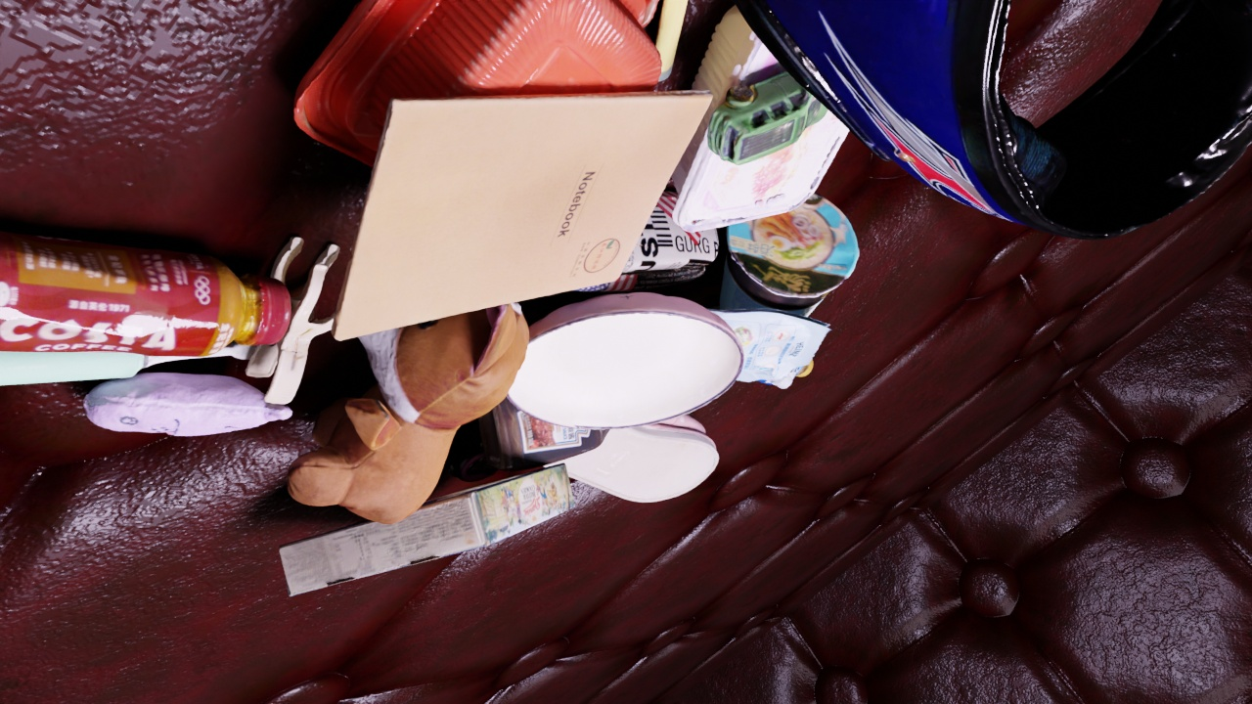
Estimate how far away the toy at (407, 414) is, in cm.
62.5
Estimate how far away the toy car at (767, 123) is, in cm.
56.0
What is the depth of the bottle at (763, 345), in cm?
94.6
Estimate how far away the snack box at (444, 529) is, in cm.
75.1
